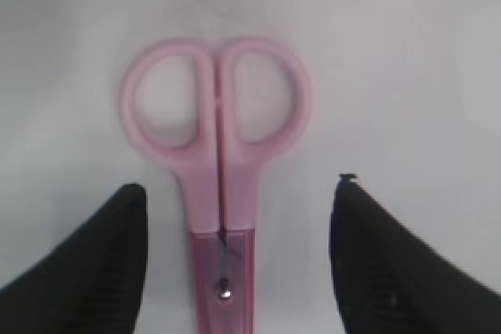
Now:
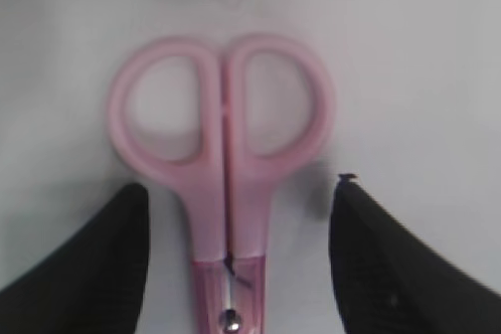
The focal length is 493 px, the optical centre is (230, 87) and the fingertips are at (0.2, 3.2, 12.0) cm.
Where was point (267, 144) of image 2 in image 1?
[254, 131]
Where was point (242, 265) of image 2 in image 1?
[234, 237]
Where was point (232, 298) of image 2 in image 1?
[225, 267]
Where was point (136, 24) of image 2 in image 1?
[143, 29]
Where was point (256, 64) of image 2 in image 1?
[245, 63]
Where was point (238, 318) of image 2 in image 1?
[231, 286]
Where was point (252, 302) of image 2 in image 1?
[242, 271]
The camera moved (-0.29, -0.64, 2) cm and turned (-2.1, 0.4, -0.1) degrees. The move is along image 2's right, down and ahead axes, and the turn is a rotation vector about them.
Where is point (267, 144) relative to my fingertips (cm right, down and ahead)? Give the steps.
Match in image 1: (254, 131)
Lens distortion: small
Without the rotation = (254, 131) rotated by (2.1, -0.4, 0.1) degrees = (250, 113)
Parallax in y = 113 - 144 = -31 px
Pixels from centre = 113 - 87 = 26 px
Depth = (focal length × move down - pixels from centre × move ahead) / parallax = (493 × (-0.64) - 26 × 2) / (-31) = (-315.52 - 52) / (-31) = -367.52 / (-31) = 11.9 cm
Right of the camera = (x - centre x) × depth / focal length = (267 - 230) × 11.9 / 493 = 0.9 cm
Down from the camera = (y - centre y) × depth / focal length = (144 - 87) × 11.9 / 493 = 1.4 cm
From the fingertips = (right, down, depth) - fingertips = (0.9, 1.4, 11.9) - (0.2, 3.2, 12.0) = (0.7, -1.8, -0.1) cm
Between the fingers? maybe
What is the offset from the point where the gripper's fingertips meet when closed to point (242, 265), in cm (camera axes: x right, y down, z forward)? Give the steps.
Match in image 1: (234, 237)
Lens distortion: small
Without the rotation = (234, 237) rotated by (2.1, -0.4, 0.1) degrees = (230, 217)
Parallax in y = 217 - 265 = -48 px
Pixels from centre = 217 - 87 = 130 px
Depth = (focal length × move down - pixels from centre × move ahead) / parallax = (493 × (-0.64) - 130 × 2) / (-48) = (-315.52 - 260) / (-48) = -575.52 / (-48) = 12.0 cm
Right of the camera = (x - centre x) × depth / focal length = (242 - 230) × 12.0 / 493 = 0.3 cm
Down from the camera = (y - centre y) × depth / focal length = (265 - 87) × 12.0 / 493 = 4.3 cm
From the fingertips = (right, down, depth) - fingertips = (0.3, 4.3, 12.0) - (0.2, 3.2, 12.0) = (0.1, 1.1, 0.0) cm
Between the fingers? maybe
